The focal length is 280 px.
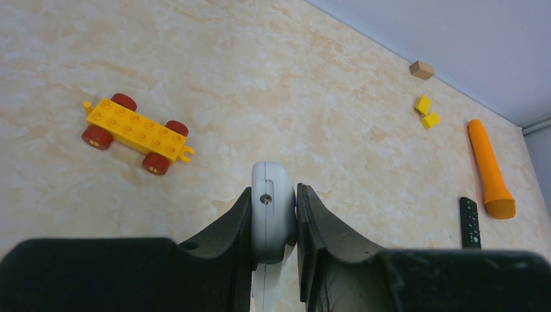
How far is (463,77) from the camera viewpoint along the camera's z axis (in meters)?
0.709

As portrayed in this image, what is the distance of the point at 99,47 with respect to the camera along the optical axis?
34.3 cm

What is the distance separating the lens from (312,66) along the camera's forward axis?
0.504 meters

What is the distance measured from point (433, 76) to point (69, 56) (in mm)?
726

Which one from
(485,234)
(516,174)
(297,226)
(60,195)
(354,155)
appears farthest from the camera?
(516,174)

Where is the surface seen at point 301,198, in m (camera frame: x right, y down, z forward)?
(0.010, 0.020, 0.134)

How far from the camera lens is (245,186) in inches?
14.17

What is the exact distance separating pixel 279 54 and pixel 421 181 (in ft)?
1.126

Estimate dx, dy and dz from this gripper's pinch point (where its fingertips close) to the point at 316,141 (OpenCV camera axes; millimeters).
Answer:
(56, -42, 291)

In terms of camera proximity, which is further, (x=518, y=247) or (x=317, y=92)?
(x=518, y=247)

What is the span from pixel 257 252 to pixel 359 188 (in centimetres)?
35.4

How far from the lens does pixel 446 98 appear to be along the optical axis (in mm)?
677

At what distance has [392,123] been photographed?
544 millimetres

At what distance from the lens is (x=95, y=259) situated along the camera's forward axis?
0.105ft

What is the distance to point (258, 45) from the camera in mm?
465

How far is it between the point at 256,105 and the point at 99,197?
23.2 cm

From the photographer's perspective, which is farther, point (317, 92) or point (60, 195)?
point (317, 92)

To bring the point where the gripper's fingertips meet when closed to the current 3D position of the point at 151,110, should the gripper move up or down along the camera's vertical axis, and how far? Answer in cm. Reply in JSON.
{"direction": "up", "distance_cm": 7.6}

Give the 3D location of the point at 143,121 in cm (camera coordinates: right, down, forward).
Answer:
(-14.8, -3.8, 30.4)

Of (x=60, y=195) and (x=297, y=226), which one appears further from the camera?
(x=60, y=195)

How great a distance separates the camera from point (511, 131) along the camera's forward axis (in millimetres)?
766

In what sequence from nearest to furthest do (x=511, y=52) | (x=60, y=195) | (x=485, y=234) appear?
(x=60, y=195) < (x=485, y=234) < (x=511, y=52)

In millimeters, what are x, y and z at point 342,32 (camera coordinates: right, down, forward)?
(132, -259, 588)

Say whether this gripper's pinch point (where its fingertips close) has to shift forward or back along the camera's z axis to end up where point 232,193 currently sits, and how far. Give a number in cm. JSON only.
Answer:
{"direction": "forward", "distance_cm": 19.9}

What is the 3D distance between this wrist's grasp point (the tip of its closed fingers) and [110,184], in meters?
0.230

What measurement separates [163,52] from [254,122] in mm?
156

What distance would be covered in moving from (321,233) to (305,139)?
0.346 meters
